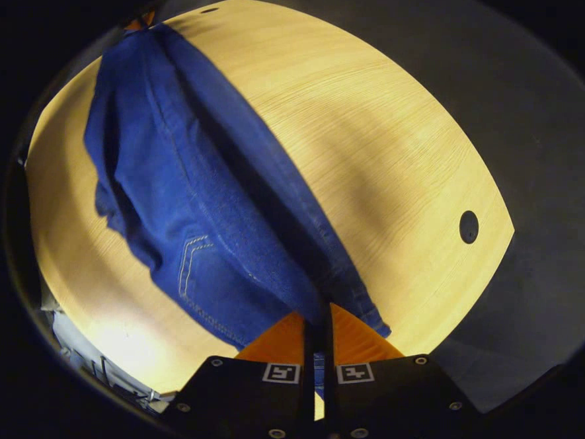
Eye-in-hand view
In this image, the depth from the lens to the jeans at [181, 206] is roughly 168 mm.
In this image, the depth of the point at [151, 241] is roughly 175 mm.
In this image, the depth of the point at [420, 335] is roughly 199 mm.
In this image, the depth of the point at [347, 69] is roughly 217 mm.
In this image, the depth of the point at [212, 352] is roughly 176 mm.
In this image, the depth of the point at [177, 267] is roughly 174 mm.
